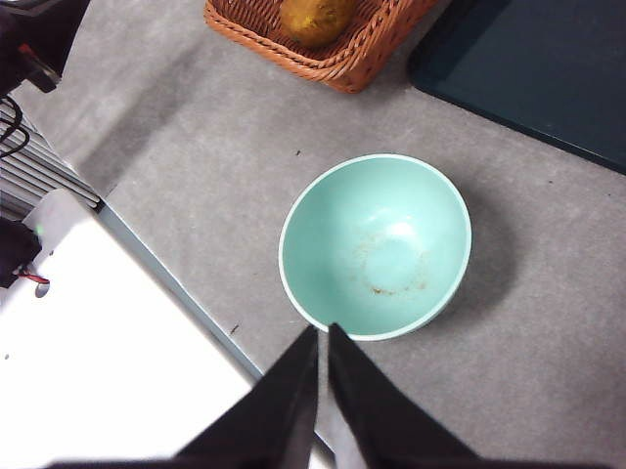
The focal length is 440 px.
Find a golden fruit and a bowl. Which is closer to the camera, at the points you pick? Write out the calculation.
Golden fruit: pixel (315, 20), depth ≈ 37.2 cm
Bowl: pixel (375, 243), depth ≈ 32.5 cm
Compare the depths: 32.5 < 37.2
Closer to the camera: bowl
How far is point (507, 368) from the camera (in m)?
0.26
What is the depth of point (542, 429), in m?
0.24
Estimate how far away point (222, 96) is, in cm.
44.7
